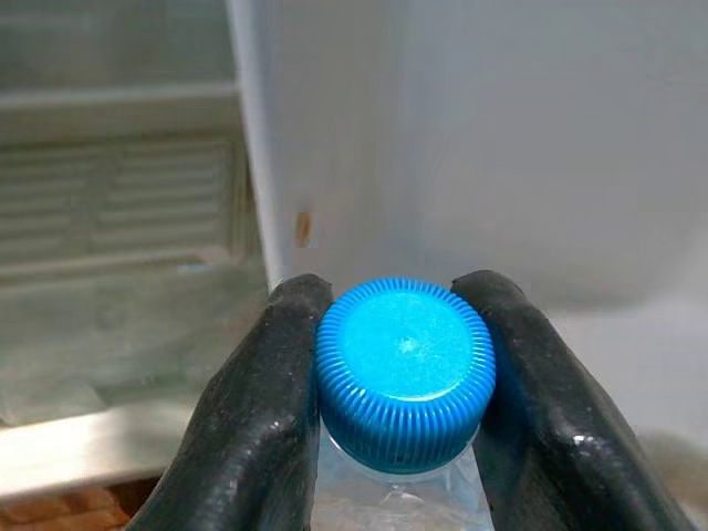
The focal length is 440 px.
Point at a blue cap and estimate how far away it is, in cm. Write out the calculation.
Pixel: (404, 358)
Endpoints: (405, 279), (405, 472)
Apparent size = 472 − 279 = 193 px
True size ≈ 3.3 cm
Distance = focal length × true size ÷ apparent size = 440 × 3.3 ÷ 193 = 7.5 cm
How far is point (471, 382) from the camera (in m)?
0.07
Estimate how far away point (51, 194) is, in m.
0.48
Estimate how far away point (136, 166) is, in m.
0.52
